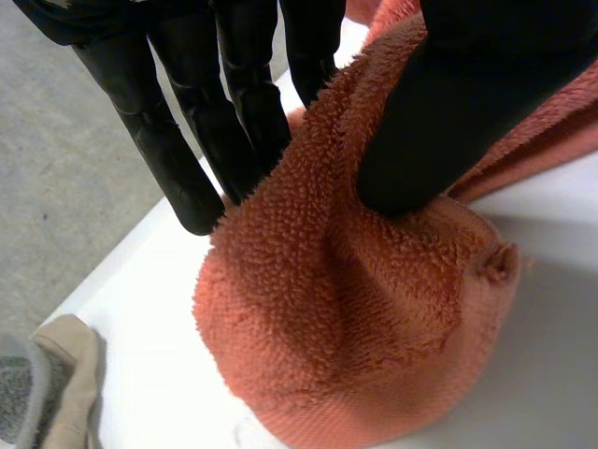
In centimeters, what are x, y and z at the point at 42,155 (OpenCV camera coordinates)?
(-36.3, -10.1, 51.2)

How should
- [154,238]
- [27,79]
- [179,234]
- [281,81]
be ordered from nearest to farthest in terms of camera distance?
[179,234] → [154,238] → [27,79] → [281,81]

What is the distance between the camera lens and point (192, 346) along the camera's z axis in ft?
0.61

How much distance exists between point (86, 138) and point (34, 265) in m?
0.20

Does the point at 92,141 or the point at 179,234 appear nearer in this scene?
the point at 179,234

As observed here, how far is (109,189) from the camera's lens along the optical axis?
1.832 ft

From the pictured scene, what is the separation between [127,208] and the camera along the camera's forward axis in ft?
1.88

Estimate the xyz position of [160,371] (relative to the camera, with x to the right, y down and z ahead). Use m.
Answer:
(-0.073, 0.075, 0.190)

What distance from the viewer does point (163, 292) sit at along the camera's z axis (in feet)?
0.87

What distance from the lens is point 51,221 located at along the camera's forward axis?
20.80 inches

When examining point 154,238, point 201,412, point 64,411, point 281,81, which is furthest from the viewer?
point 281,81

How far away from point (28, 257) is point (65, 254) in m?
0.05

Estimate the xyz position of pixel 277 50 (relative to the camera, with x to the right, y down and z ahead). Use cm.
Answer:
(-4.1, -31.7, 65.5)

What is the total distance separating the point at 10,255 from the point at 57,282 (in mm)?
70

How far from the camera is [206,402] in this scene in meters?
0.15

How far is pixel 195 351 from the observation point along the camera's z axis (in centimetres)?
18.2

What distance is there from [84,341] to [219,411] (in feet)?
0.53

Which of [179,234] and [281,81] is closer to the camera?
[179,234]

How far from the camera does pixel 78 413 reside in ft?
0.60

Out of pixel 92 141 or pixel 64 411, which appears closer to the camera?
pixel 64 411

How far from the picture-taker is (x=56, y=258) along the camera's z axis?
0.54m

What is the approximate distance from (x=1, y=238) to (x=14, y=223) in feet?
0.09
